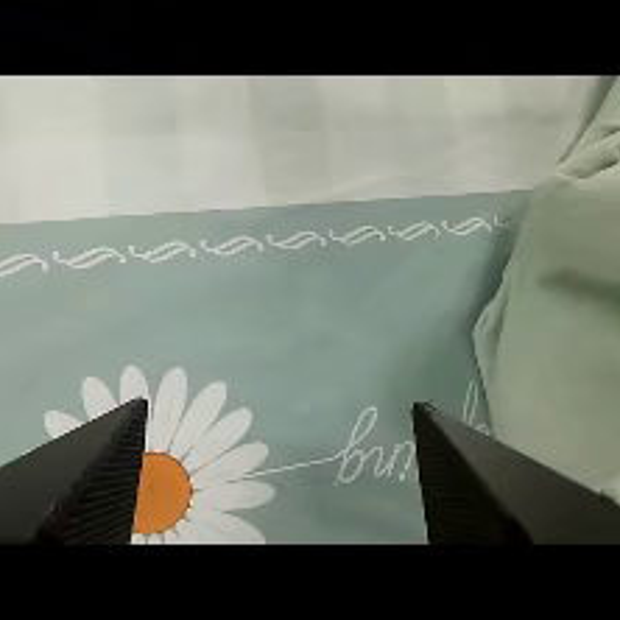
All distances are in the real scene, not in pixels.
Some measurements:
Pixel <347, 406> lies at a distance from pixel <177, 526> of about 0.105 metres.
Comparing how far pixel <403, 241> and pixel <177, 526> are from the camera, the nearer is pixel <177, 526>.
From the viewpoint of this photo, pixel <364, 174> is 0.369 metres away.
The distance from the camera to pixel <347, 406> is 0.352 metres.
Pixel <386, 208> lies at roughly 0.372 metres from the camera.
